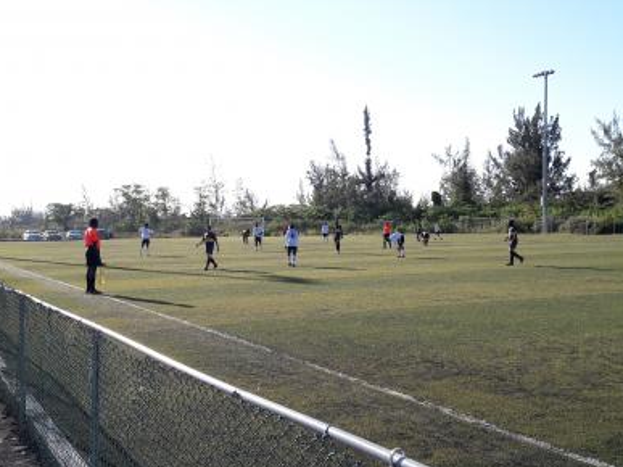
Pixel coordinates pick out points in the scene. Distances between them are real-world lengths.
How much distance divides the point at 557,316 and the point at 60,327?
9.51 m

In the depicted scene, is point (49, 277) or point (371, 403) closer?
point (371, 403)

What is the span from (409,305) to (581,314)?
341cm

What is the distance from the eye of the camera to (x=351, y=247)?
49.4 meters

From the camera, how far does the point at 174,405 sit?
4.84m

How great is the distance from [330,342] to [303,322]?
7.14 feet

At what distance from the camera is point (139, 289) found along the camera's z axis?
2091cm

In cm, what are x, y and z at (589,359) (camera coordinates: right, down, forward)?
(336, 153, 973)

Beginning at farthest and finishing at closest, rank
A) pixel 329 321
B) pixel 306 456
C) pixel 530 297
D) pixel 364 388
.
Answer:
pixel 530 297 > pixel 329 321 > pixel 364 388 > pixel 306 456

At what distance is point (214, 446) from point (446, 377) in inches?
182

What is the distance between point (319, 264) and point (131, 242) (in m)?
44.4

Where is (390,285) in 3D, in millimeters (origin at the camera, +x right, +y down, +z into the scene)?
(1988, 1319, 20517)

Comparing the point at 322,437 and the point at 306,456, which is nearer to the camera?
the point at 322,437

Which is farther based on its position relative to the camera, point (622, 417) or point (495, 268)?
point (495, 268)

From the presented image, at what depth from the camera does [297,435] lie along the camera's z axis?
11.5 ft

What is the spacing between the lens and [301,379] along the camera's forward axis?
8.85m

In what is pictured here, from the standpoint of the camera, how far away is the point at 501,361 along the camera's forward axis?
9.71 m

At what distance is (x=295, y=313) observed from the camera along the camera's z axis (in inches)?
589

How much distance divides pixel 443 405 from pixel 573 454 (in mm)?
1789

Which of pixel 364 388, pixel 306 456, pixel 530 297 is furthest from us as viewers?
pixel 530 297

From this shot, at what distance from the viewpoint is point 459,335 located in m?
11.9

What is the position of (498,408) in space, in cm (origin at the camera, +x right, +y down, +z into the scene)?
(171, 160, 741)

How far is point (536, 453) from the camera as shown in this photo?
19.8ft
